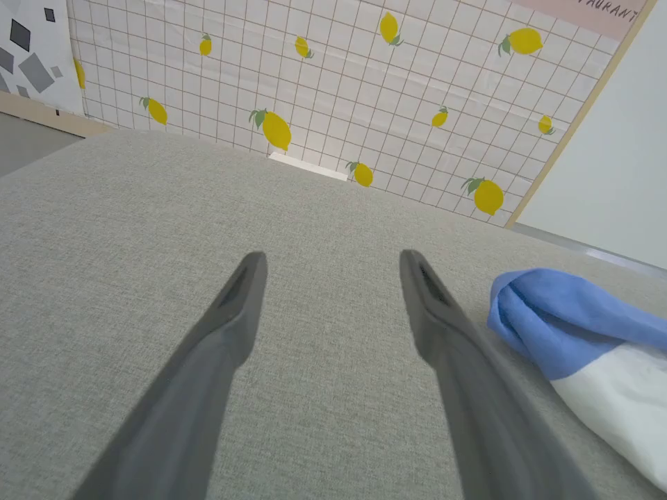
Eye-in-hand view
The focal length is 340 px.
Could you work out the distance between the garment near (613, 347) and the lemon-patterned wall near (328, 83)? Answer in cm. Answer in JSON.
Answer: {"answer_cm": 75.4}
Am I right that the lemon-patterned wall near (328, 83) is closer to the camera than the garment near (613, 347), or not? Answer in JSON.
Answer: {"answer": false}
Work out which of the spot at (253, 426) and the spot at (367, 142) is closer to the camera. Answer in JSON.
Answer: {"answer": "spot at (253, 426)"}
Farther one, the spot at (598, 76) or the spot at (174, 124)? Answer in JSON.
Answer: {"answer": "spot at (174, 124)"}
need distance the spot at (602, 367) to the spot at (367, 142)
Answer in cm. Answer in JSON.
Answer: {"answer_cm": 74.2}
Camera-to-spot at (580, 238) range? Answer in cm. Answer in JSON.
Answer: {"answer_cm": 110.9}
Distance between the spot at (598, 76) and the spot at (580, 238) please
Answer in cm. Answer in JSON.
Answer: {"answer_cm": 57.5}
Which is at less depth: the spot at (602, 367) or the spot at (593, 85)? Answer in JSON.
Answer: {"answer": "spot at (602, 367)"}
